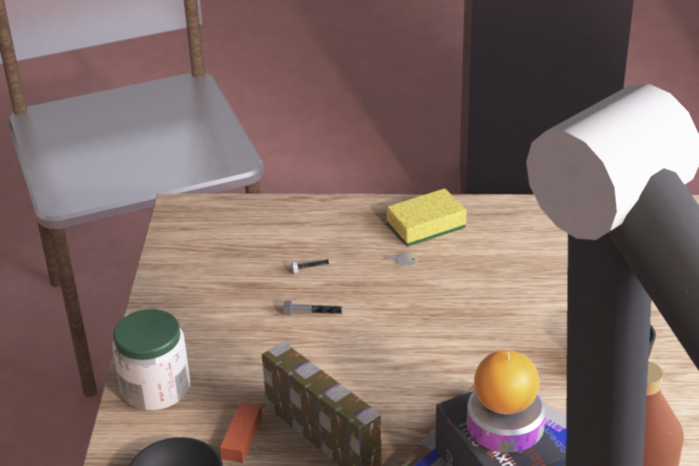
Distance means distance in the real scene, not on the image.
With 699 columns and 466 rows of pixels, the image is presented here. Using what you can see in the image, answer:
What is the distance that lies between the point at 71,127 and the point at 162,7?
0.308m

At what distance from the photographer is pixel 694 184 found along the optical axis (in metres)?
3.203

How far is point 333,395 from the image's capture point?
1522 mm

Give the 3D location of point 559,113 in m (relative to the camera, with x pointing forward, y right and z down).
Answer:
(2.736, 0.441, -0.250)

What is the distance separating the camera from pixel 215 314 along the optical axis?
178.1 cm

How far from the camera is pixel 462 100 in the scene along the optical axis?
3103mm

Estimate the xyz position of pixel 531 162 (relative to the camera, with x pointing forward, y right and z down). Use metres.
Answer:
(0.932, 0.130, -0.050)

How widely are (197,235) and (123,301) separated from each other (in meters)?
1.039

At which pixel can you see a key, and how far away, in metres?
[405,259], 1.859 metres

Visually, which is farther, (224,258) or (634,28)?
(634,28)

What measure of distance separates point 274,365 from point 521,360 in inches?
12.84

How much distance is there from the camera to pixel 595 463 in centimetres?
105.6

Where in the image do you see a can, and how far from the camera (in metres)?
(505, 426), 1.400 metres

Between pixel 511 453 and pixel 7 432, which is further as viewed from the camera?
pixel 7 432

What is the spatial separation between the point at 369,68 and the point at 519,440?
2.398 m

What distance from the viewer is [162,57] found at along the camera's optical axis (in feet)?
12.382

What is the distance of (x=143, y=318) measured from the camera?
1623mm

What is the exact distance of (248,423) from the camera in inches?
62.44

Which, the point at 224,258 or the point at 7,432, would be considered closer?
the point at 224,258
